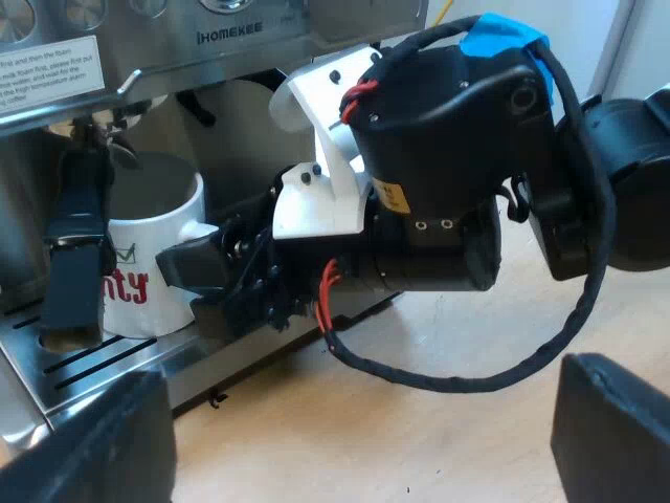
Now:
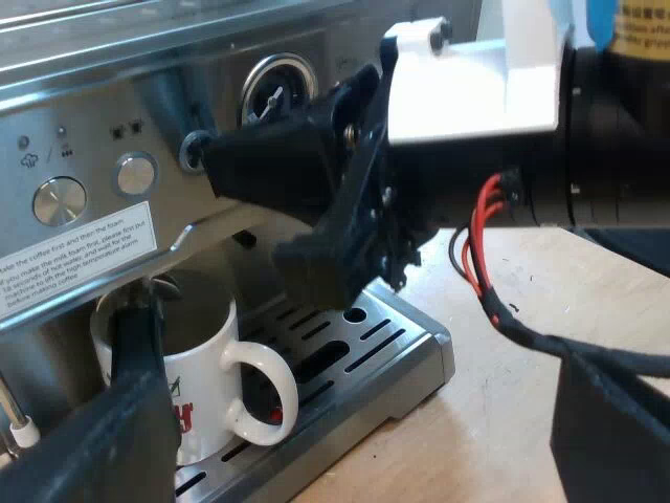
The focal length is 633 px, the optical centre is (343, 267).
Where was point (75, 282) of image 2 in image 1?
[24, 104]
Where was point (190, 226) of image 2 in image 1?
[138, 71]
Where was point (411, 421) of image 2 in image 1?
[364, 325]
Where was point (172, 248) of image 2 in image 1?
[119, 91]
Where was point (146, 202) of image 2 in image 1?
[94, 37]
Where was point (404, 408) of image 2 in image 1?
[356, 309]
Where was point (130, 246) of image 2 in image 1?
[78, 79]
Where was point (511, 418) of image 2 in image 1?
[459, 329]
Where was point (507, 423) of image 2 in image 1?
[454, 333]
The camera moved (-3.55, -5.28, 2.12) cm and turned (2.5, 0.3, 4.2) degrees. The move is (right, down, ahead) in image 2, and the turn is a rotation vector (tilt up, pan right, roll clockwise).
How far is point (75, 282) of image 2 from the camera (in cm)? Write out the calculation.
In image 1: (24, 104)
Lens distortion: small
With the camera's turn undone = (24, 104) rotated by (-2.5, -0.3, -4.2) degrees = (13, 156)
Disparity in y = 156 - 282 = -126 px
Pixels from centre = 156 - 267 = -111 px
Depth = (focal length * move down - pixels from centre * move ahead) / disparity = (633 * (-5.28) - (-111) * 2.12) / (-126) = (-3342.24 - (-235.32)) / (-126) = -3106.92 / (-126) = 24.7 cm
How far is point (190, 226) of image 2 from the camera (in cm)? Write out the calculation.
In image 1: (138, 71)
Lens distortion: small
With the camera's turn undone = (138, 71) rotated by (-2.5, -0.3, -4.2) degrees = (124, 116)
Disparity in y = 116 - 226 = -110 px
Pixels from centre = 116 - 267 = -151 px
Depth = (focal length * move down - pixels from centre * move ahead) / disparity = (633 * (-5.28) - (-151) * 2.12) / (-110) = (-3342.24 - (-320.12)) / (-110) = -3022.12 / (-110) = 27.5 cm
